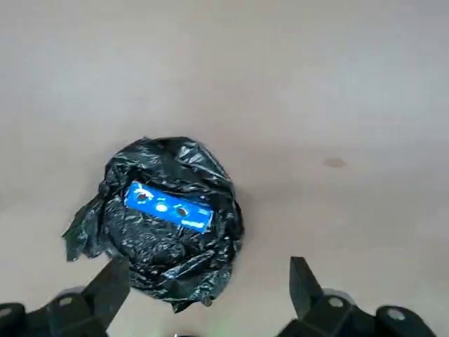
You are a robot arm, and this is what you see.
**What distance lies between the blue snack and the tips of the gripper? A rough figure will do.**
Approximately 419 millimeters.

